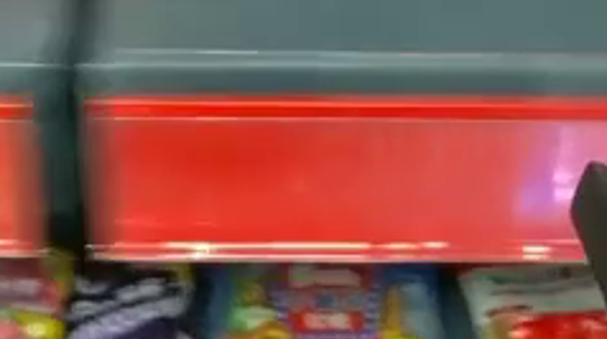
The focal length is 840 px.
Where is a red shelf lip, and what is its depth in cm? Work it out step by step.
Location: (238, 179)
Edge pixels: (549, 261), (550, 98)
Apparent size = √((550 - 549)² + (261 - 98)²) = 163 px
Physical size ≈ 3.7 cm
Depth = focal length · physical size / apparent size = 840 · 3.7 / 163 = 19.1 cm
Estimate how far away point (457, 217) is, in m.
0.184
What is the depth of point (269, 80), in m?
0.178
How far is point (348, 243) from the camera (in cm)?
18.7
